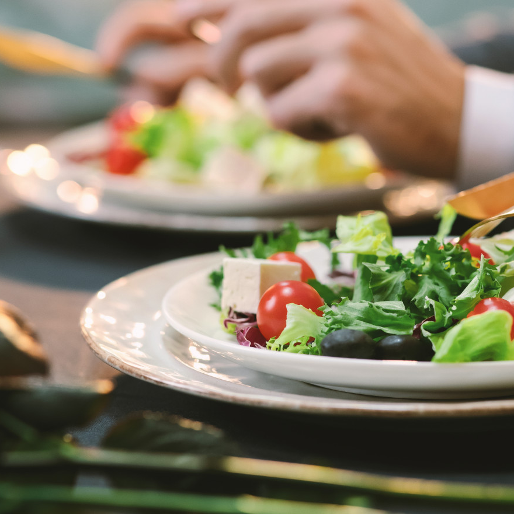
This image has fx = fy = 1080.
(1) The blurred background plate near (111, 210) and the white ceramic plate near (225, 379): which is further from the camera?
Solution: the blurred background plate
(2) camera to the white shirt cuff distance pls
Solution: roughly 68.2 centimeters
